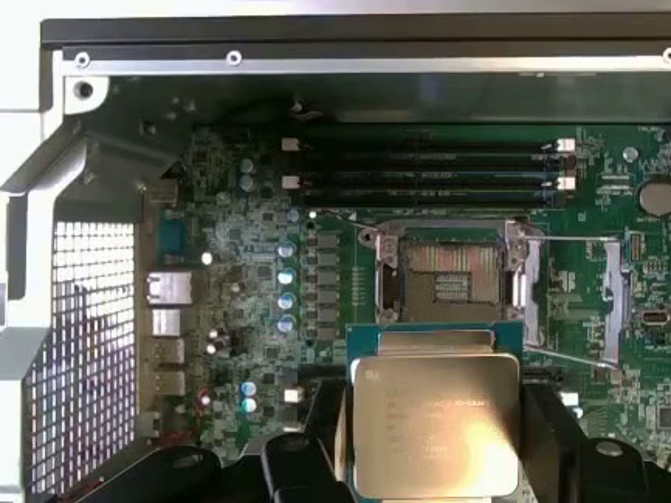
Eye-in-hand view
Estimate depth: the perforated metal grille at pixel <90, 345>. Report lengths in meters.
It's roughly 0.266 meters from the lens.
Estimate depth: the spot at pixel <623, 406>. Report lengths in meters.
It's roughly 0.328 meters from the lens.
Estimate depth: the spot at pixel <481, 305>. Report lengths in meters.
It's roughly 0.329 meters from the lens.
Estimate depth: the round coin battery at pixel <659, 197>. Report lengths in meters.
It's roughly 0.317 meters from the lens.
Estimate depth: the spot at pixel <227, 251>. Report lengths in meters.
It's roughly 0.352 meters from the lens.
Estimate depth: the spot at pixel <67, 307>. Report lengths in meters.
It's roughly 0.239 meters from the lens.
